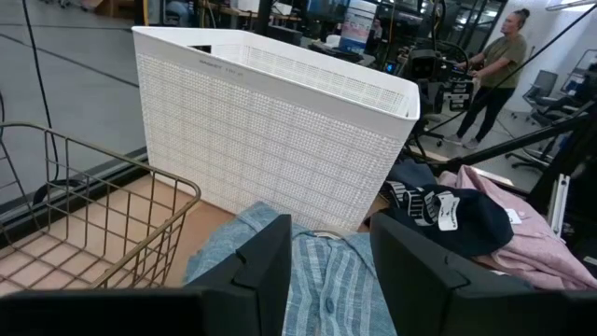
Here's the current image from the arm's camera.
Check whether pixel column 267, row 296 lies at a greater depth than pixel column 488, row 201. Yes or no? Answer: no
Please compare pixel column 455, row 251 and pixel column 367, row 75 and say which is nearer to the camera. Answer: pixel column 455, row 251
What's the distance to pixel column 331, row 109 from the camera position? Answer: 32.1 cm
Please determine how far apart pixel column 428, row 258 and pixel column 410, row 239 are. Answer: 1.2 cm
please estimate depth for pixel column 410, row 239 Answer: 8.3 cm
